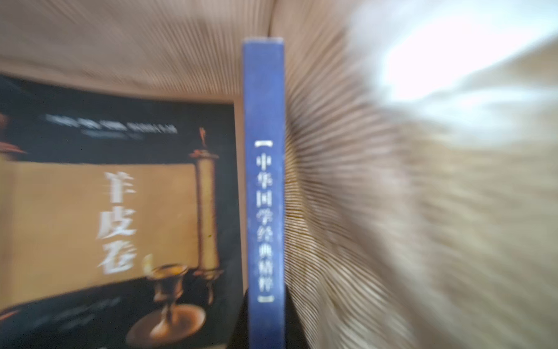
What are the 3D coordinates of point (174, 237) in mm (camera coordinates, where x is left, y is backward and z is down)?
(59, -115, 34)

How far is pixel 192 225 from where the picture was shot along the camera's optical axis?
0.120 metres

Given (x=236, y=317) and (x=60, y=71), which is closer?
(x=60, y=71)

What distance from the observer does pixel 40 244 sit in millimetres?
85

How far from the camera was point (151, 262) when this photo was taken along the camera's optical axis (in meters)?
0.108

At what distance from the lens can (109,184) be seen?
4.03 inches

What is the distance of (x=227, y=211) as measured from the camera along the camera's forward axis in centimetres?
13.0

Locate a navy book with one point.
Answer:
[264, 185]

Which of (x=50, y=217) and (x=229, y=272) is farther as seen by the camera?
(x=229, y=272)

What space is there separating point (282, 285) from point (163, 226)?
0.319ft

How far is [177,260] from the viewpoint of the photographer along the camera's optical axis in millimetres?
114

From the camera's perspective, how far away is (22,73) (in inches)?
3.53

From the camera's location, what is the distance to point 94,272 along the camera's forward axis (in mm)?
94

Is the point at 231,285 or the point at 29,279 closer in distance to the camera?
the point at 29,279

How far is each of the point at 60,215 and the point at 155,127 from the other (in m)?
0.059

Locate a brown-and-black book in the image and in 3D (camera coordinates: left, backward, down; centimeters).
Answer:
[102, 211], at (8.8, -9.9, 1.7)

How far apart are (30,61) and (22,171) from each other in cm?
4.6

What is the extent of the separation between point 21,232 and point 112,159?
0.144 ft

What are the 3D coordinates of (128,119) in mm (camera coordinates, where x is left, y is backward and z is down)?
(84, -112, -29)
